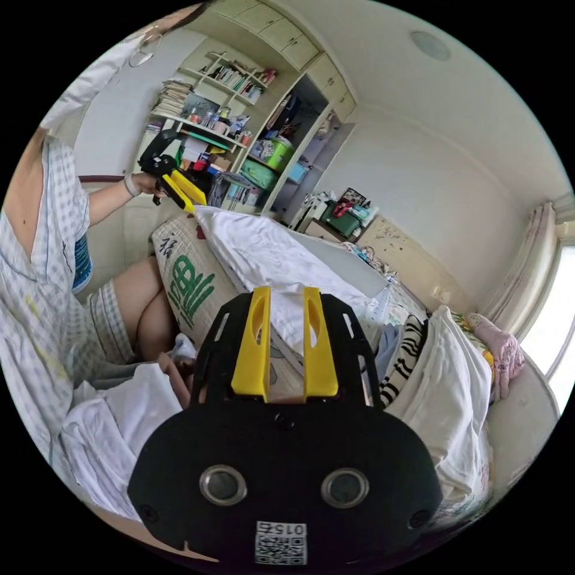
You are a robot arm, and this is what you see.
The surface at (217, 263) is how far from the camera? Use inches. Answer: Roughly 15.3 inches from the viewpoint.
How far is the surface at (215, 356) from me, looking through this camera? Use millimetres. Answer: Looks like 71 millimetres.
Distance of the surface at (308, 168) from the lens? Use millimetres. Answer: 2649 millimetres.
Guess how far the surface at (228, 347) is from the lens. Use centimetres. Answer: Somewhere near 7.5 centimetres.
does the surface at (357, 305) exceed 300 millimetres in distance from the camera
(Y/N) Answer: Y.
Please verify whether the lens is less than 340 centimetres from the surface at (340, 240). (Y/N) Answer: Y.
